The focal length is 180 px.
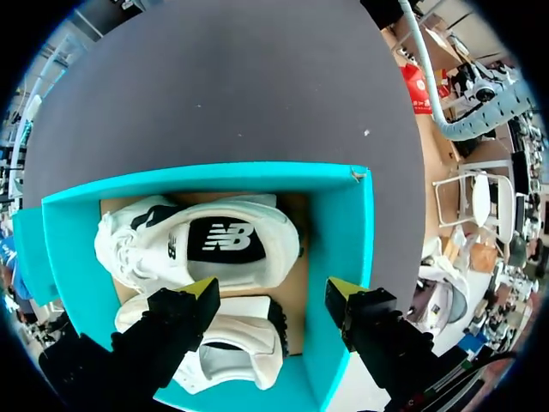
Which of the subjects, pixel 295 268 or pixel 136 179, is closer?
pixel 136 179

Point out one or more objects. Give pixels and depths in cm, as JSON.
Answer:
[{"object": "box wall", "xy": [352, 233], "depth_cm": 11.3}]

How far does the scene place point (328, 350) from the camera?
0.464 feet

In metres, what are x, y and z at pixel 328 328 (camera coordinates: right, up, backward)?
(0.056, -0.119, -0.149)

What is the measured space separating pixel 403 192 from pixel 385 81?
0.712 ft

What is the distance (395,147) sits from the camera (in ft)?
0.78

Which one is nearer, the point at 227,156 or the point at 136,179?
the point at 136,179

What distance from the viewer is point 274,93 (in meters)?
0.23

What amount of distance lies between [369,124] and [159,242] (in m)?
0.32

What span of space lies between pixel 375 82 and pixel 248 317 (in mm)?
424

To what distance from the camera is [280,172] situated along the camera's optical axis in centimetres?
9.5

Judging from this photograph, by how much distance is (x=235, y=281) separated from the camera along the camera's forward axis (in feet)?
0.49

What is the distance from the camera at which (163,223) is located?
131 millimetres

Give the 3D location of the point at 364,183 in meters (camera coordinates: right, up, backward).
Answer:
(0.053, 0.016, -0.095)

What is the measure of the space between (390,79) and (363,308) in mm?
393

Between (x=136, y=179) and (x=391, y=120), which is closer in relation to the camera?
(x=136, y=179)

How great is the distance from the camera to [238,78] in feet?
0.72

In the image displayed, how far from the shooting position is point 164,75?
0.21 meters
